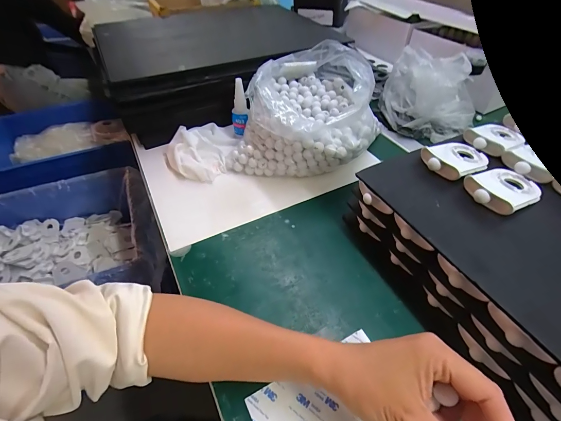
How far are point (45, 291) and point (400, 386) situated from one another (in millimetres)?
278

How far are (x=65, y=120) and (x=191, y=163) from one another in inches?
45.55

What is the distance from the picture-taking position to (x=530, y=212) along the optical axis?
1.052 feet

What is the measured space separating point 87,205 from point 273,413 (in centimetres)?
93.1

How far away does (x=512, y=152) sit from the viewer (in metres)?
0.38

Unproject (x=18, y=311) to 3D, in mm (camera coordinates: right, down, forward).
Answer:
(-179, 69, 198)

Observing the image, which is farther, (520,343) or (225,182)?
(225,182)

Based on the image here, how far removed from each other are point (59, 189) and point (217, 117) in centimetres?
62.1

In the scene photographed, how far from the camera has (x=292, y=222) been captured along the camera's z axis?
1.397 feet

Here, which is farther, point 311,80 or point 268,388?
point 311,80

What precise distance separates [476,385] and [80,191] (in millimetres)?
1027

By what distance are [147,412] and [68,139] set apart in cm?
117.3

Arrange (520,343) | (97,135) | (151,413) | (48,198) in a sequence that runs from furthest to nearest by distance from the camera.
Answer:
(97,135)
(48,198)
(151,413)
(520,343)

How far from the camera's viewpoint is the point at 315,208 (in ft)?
1.47

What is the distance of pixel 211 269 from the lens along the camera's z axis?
36.6 cm

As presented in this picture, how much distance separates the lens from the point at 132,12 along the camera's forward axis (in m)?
0.94

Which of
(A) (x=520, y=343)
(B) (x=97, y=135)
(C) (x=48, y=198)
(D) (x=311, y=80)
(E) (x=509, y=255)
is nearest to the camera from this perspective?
(A) (x=520, y=343)

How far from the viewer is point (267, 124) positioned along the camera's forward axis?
0.45 m

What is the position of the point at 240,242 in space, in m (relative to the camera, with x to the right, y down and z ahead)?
(-0.055, 0.043, 0.398)

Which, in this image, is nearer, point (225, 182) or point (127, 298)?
point (127, 298)

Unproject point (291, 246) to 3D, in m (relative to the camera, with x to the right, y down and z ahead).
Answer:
(0.014, 0.049, 0.393)

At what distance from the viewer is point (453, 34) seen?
0.75 m

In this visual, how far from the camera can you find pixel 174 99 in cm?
50.9
